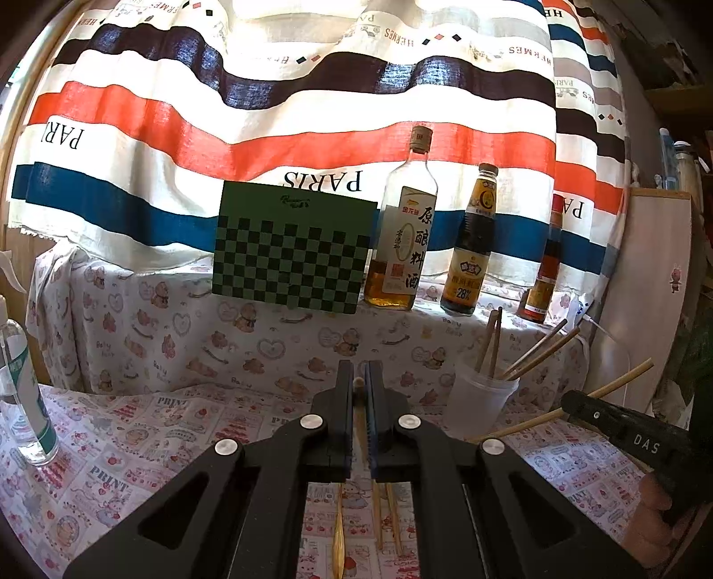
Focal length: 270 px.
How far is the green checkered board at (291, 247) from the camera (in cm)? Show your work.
True size ≈ 13.1 cm
Opposite edges: (281, 305), (302, 189)
Size in the image = √((302 − 281)² + (305 − 189)²) = 118 px
Depth = focal length × true size / size in the image = 270 × 13.1 / 118 = 30.0 cm
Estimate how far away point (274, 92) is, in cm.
32.1
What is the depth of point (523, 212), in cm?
34.3
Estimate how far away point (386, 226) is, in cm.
34.0
